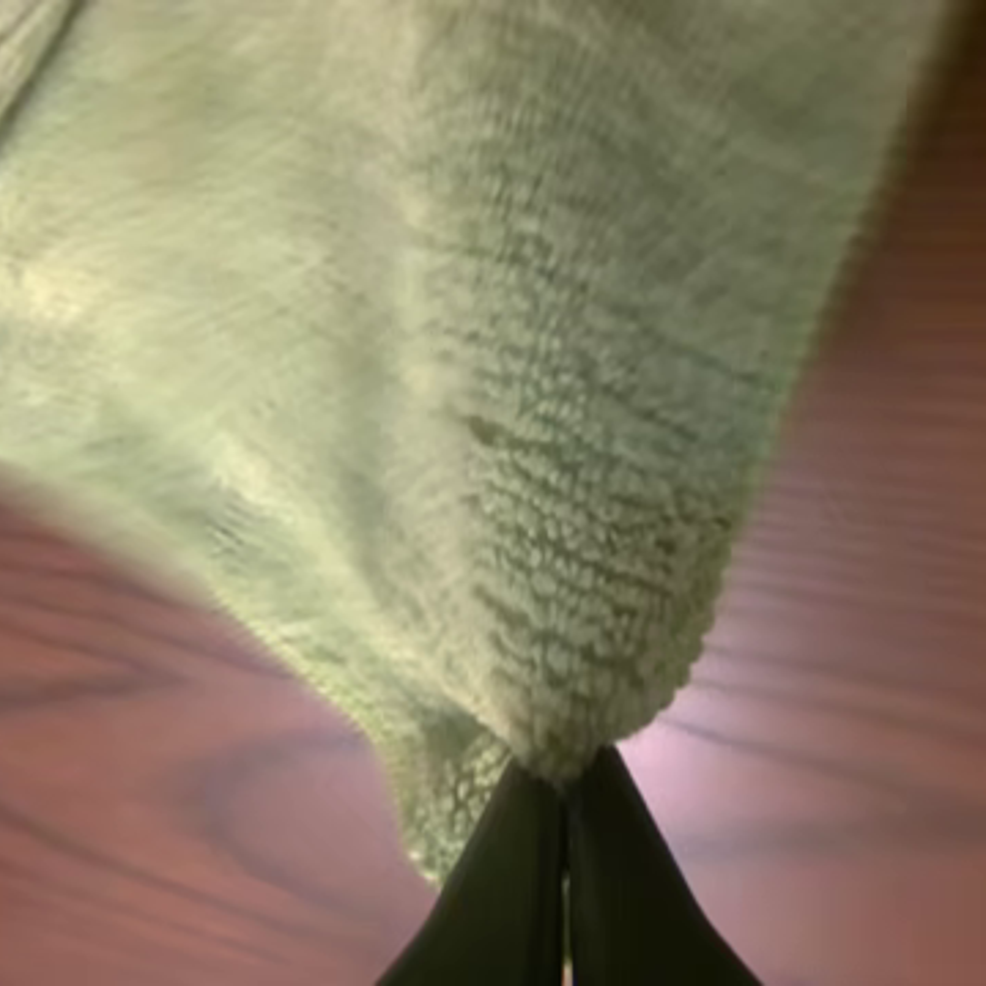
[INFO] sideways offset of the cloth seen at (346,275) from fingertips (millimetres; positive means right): -38
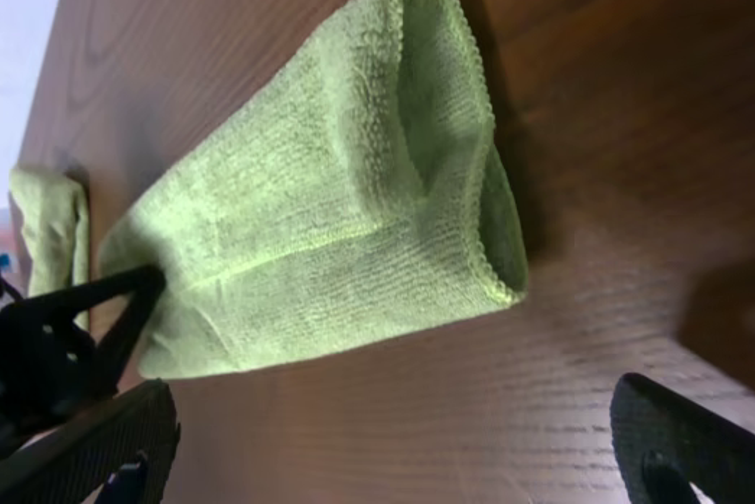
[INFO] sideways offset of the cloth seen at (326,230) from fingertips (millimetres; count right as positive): -22
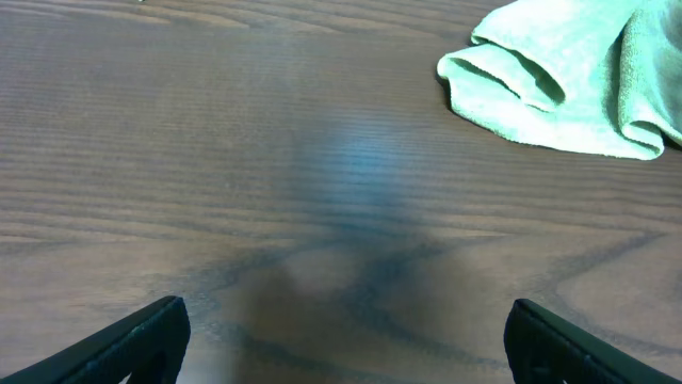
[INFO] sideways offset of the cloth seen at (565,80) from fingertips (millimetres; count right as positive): +163
